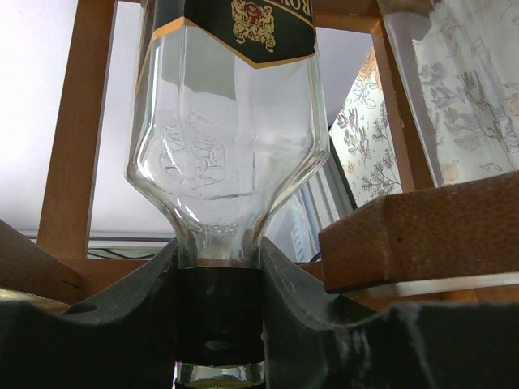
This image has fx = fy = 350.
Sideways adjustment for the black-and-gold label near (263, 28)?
0.5 inches right
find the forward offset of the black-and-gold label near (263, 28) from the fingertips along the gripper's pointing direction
1.2 inches
